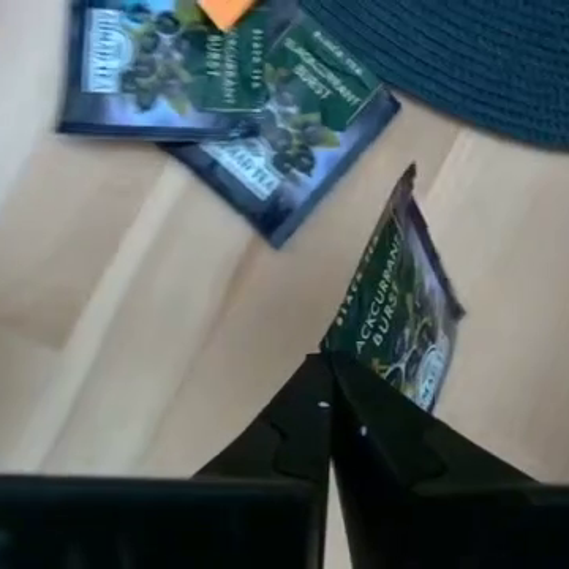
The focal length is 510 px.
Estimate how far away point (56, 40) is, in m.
0.191
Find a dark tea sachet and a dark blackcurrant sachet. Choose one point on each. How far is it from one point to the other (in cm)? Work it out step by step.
Dark tea sachet: at (272, 171), depth ≈ 19.5 cm
Dark blackcurrant sachet: at (166, 84), depth ≈ 18.9 cm
Difference in the image plane ≈ 5.0 cm
Depth difference = 19.5 − 18.9 = 0.6 cm
Straight-line distance = √(difference in the image plane² + depth difference²) = √(5.0² + 0.6²) = 5.0 cm
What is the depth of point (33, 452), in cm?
18.9
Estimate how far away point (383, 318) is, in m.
0.127
